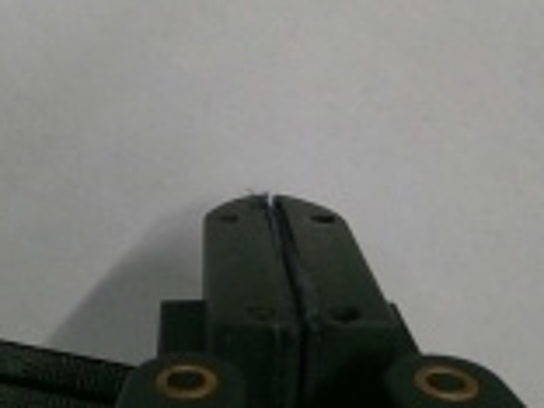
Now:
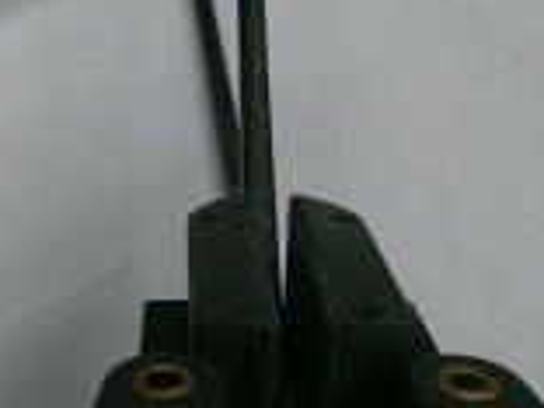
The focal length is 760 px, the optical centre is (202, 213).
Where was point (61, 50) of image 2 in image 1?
out of view
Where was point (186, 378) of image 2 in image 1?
on the gripper
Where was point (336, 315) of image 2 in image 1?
on the gripper
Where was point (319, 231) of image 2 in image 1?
on the gripper
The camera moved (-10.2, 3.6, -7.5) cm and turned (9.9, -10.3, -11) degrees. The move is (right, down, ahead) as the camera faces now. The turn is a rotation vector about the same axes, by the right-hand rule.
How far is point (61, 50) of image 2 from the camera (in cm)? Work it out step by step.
Match in image 1: out of view, so can't triangulate
Depth ≈ 18.4 cm
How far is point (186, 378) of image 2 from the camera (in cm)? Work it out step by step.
Match in image 1: it moves with the camera, so can't triangulate
Depth ≈ 7.2 cm
